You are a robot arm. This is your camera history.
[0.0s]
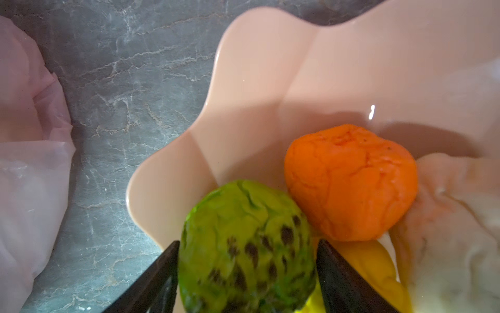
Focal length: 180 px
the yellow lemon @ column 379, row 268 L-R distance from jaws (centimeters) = right: 7
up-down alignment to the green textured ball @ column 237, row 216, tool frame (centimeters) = up: 3
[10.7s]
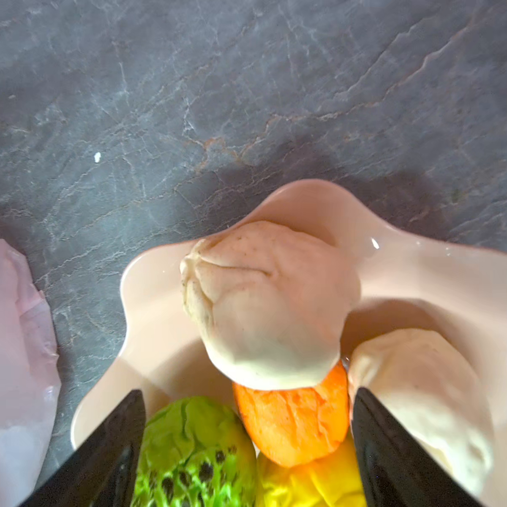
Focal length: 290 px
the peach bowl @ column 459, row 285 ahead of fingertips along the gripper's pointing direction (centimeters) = 5
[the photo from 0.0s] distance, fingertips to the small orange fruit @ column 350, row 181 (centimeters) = 6
